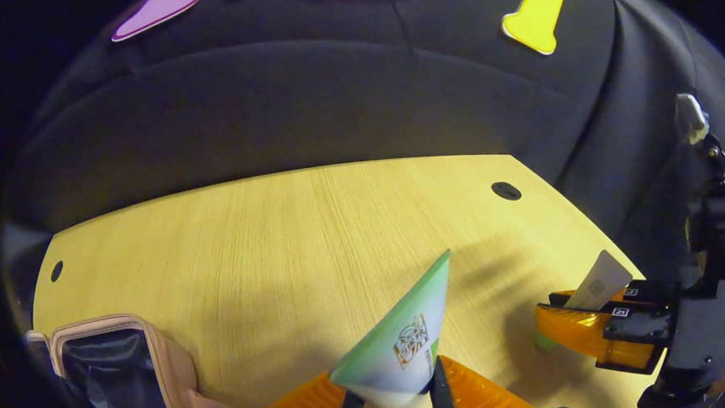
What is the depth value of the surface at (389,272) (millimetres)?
Estimated at 271 millimetres.
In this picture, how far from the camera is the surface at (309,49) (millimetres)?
Maybe 265 millimetres.
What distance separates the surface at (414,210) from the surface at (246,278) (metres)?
Best guess: 0.234 metres.
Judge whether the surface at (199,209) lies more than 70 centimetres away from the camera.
No
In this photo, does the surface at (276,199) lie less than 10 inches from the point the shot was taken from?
No
